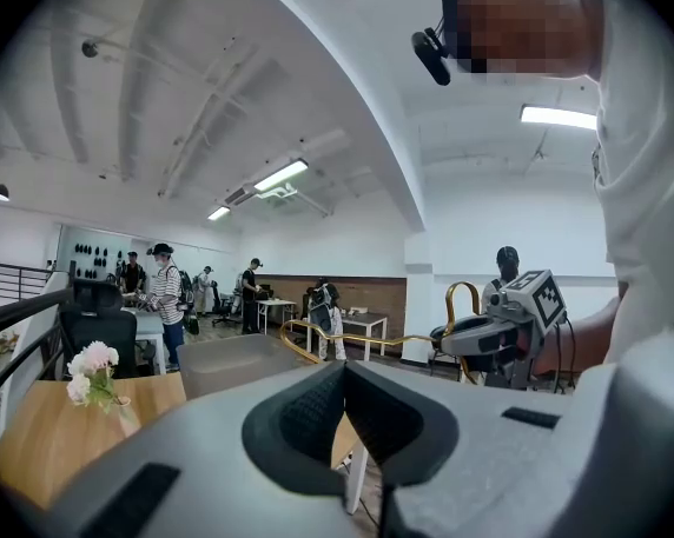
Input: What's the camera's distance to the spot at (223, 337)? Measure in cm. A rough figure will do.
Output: 322 centimetres
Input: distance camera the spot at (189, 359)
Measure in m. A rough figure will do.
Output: 0.47 metres
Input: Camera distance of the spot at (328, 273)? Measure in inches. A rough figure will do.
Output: 151 inches
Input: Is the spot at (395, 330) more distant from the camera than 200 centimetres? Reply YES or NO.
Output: YES
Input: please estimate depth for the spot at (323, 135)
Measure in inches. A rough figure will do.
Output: 92 inches
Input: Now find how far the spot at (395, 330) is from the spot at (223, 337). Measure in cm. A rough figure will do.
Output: 347 centimetres
